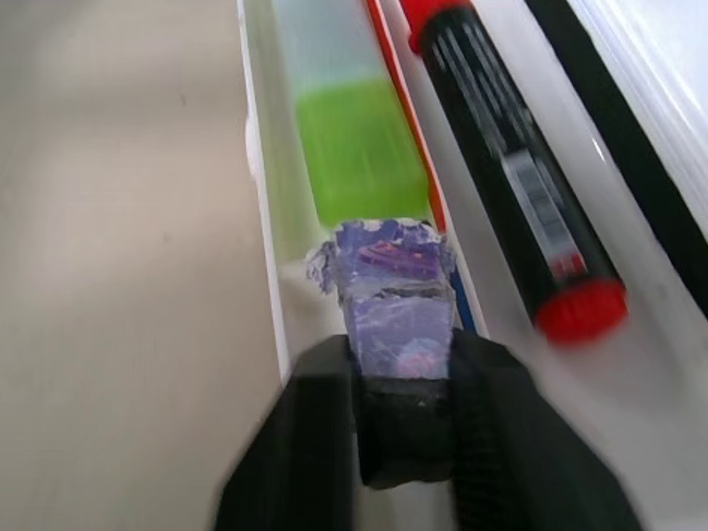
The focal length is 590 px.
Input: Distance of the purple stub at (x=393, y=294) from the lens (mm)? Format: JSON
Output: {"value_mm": 99}
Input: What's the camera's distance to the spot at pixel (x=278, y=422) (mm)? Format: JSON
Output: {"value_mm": 72}
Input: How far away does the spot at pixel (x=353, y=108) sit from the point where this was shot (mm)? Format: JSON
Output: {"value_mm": 155}
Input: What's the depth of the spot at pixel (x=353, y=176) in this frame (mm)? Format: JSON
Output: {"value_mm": 144}
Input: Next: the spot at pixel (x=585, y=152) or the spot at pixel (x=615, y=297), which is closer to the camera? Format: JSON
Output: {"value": "spot at pixel (x=615, y=297)"}
